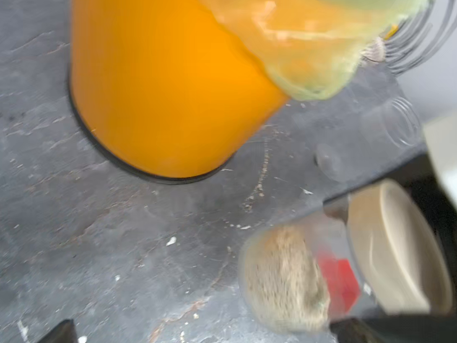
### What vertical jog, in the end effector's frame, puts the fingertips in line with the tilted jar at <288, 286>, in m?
Down: 0.070 meters.

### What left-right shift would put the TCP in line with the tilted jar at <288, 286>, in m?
Right: 0.056 meters.

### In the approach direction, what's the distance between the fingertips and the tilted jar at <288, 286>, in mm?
79 millimeters.

